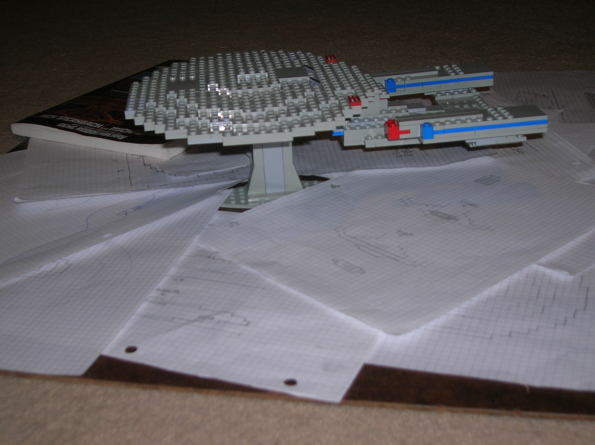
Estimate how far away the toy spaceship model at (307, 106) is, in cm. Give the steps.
Opposite edges: (125, 112), (545, 130)
True size ≈ 35.3 cm
Size in the image = √((545 - 125)² + (130 - 112)²) = 420 px
Focal length ≈ 860 px
Depth = focal length × true size / size in the image = 860 × 35.3 / 420 = 72.3 cm
